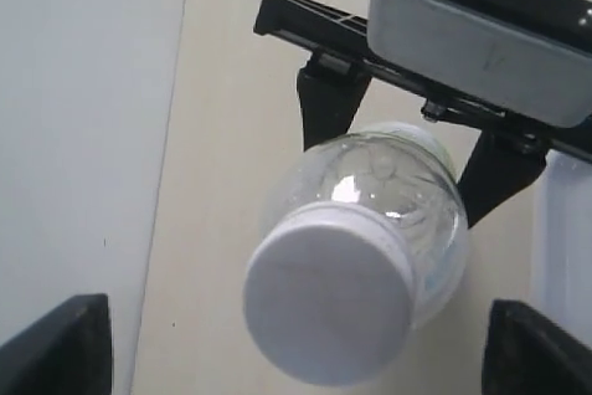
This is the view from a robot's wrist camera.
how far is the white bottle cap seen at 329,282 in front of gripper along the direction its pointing 0.6 cm
